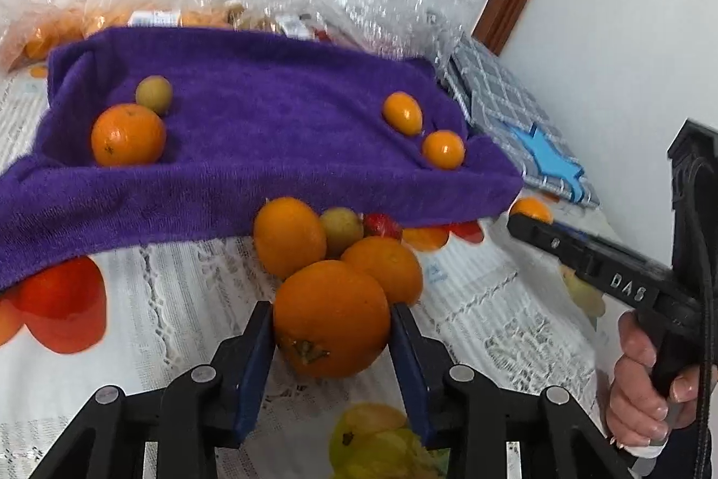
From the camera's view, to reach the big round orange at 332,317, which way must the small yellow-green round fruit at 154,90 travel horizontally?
right
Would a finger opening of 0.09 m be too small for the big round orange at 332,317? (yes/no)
no
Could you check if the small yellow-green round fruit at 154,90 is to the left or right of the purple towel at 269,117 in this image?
left
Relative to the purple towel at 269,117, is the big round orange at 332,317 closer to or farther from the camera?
closer
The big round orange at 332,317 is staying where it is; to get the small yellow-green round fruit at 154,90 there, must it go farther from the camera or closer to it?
closer
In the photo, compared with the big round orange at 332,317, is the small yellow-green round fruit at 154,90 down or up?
up
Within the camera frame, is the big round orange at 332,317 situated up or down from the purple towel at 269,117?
down
